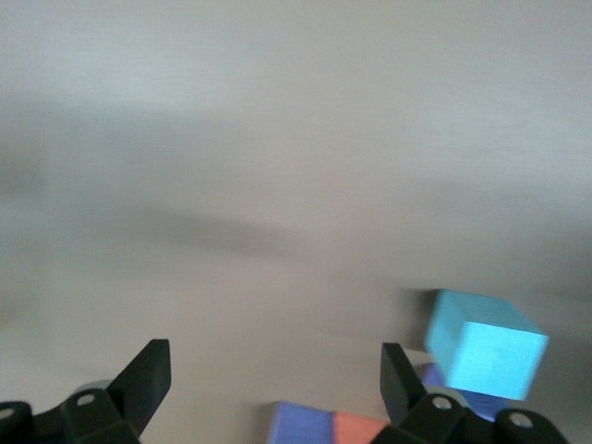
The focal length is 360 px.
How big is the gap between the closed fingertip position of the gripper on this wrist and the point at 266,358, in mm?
206

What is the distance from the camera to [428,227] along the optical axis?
0.311m

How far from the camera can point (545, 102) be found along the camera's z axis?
278mm

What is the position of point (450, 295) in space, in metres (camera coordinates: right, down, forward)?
(0.133, 0.061, 0.311)

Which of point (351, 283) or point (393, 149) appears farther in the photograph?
point (351, 283)

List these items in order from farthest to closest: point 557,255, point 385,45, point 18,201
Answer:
point 18,201, point 557,255, point 385,45

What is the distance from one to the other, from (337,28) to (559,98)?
0.182 meters

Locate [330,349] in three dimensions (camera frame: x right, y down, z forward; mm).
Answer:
(31, 120, 348)

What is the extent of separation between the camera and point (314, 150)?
0.993 feet

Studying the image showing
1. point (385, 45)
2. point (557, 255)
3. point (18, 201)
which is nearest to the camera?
point (385, 45)

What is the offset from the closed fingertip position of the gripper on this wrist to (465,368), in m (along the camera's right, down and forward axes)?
(0.134, 0.044, 0.100)

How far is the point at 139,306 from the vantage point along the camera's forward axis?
35.4cm

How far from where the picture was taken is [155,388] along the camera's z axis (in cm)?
13.6

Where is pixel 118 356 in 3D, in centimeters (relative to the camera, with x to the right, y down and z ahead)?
(-18.8, 13.6, 37.1)

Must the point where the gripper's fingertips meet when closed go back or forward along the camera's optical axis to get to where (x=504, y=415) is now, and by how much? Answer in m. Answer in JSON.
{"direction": "back", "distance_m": 0.066}

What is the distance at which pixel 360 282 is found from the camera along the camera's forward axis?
328mm

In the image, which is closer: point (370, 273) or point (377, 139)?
point (377, 139)

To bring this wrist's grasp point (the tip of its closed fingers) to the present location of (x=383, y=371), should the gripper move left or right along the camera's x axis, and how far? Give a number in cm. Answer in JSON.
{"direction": "right", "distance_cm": 4.5}

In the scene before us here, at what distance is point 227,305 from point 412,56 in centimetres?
27.0

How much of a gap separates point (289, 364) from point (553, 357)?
9.77 inches

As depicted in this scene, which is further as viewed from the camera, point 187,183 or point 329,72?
point 187,183

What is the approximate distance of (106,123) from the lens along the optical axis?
31.2 cm

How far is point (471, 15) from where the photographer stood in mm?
268

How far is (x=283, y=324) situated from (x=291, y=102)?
203 millimetres

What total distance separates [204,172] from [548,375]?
14.54 inches

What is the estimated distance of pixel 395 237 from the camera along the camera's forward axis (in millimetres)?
315

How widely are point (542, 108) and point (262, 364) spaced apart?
0.335m
